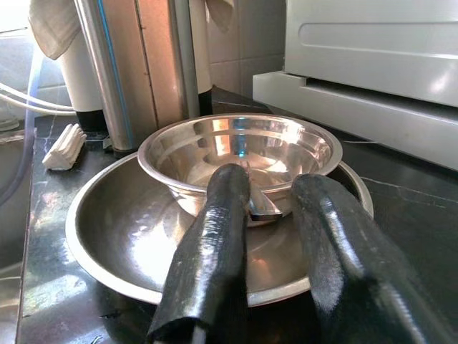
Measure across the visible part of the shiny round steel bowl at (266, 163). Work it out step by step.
Physical size ≈ 13.0 cm
Edges: (141, 166), (338, 162)
Size in the image = √((338 - 141)² + (166 - 162)²) = 197 px
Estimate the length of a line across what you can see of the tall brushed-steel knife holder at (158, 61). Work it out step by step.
Physical size ≈ 10.6 cm
Edges: (97, 78), (192, 53)
Size in the image = √((192 - 97)² + (78 - 53)²) = 98 px
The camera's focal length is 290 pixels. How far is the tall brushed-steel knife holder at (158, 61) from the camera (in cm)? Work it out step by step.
Depth = focal length · physical size / size in the image = 290 · 10.6 / 98 = 31.4 cm
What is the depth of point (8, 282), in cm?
43.5
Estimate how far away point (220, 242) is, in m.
0.060
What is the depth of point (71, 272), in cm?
18.0
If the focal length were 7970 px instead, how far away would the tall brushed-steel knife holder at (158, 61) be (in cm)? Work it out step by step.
Depth = focal length · physical size / size in the image = 7970 · 10.6 / 98 = 862.1 cm
